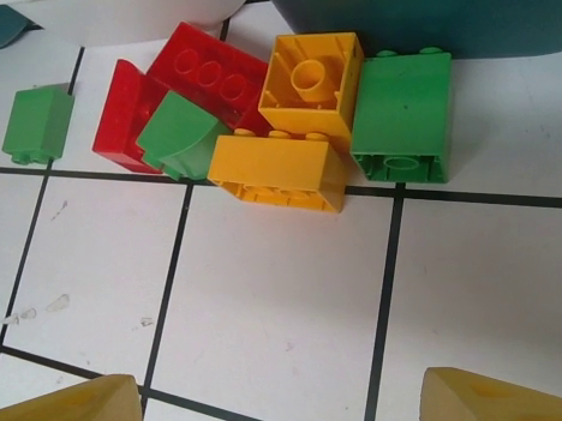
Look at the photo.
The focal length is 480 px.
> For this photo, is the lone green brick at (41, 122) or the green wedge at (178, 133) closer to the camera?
the green wedge
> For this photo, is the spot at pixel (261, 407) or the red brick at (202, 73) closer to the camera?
the spot at pixel (261, 407)
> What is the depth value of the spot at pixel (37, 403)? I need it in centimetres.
7.4 cm
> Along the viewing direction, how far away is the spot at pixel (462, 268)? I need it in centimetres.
17.6 cm
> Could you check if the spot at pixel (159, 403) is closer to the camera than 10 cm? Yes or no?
no
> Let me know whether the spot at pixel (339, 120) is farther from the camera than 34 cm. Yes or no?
no
